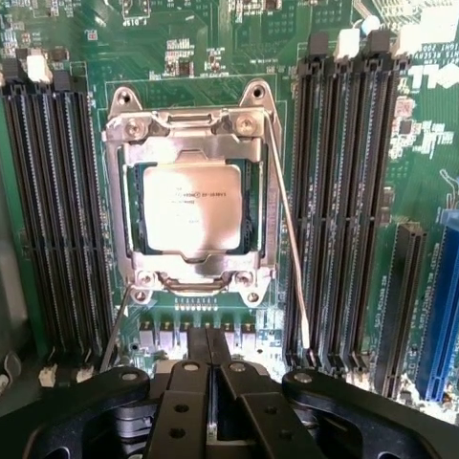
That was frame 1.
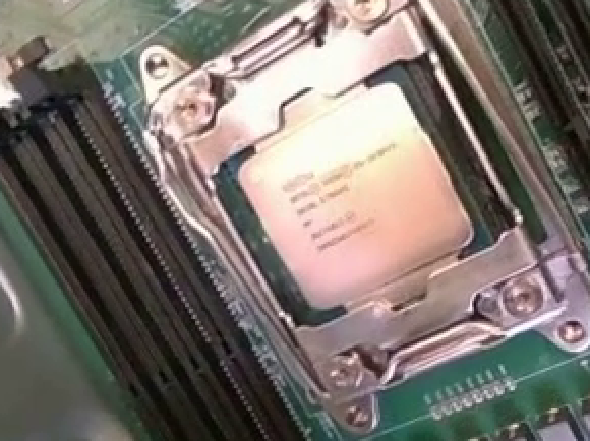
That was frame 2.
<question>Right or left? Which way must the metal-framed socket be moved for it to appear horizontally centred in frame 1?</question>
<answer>right</answer>
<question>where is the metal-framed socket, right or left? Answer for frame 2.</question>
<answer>right</answer>
